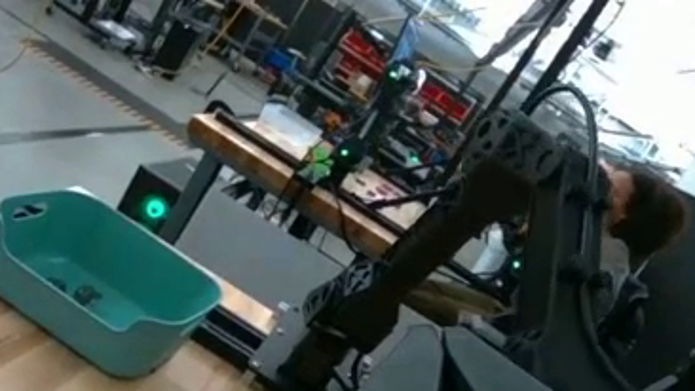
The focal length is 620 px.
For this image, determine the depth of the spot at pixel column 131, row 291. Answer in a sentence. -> The spot at pixel column 131, row 291 is at a depth of 26.9in.
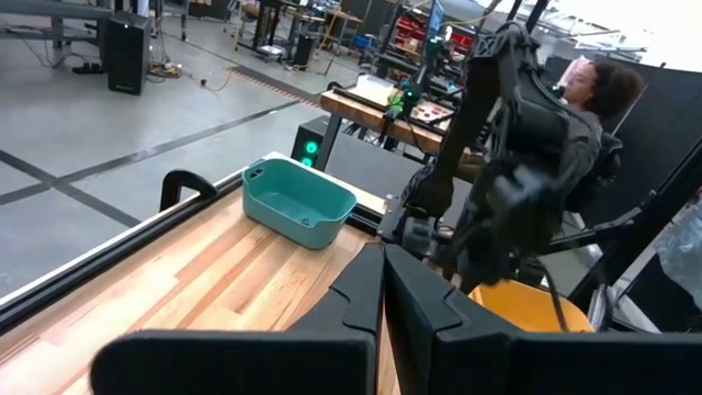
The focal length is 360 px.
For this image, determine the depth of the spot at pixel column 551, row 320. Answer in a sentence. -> The spot at pixel column 551, row 320 is at a depth of 25.0in.
